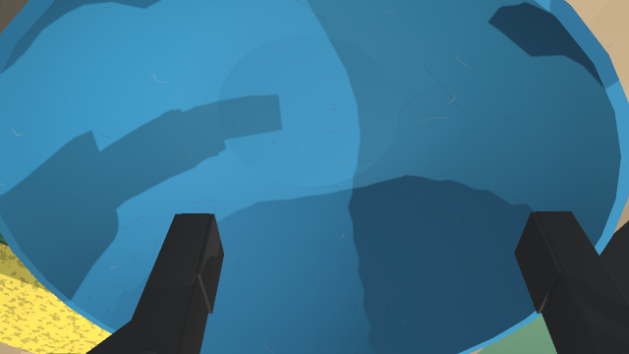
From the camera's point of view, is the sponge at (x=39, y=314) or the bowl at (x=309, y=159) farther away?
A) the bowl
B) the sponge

B) the sponge

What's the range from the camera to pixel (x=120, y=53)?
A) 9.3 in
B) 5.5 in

B) 5.5 in

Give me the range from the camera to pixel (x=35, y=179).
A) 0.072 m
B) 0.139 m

B) 0.139 m

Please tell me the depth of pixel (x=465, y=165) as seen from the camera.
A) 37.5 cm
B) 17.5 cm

B) 17.5 cm

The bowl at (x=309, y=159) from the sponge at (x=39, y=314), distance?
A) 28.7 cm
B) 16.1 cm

B) 16.1 cm

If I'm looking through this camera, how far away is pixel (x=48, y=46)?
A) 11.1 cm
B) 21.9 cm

A) 11.1 cm

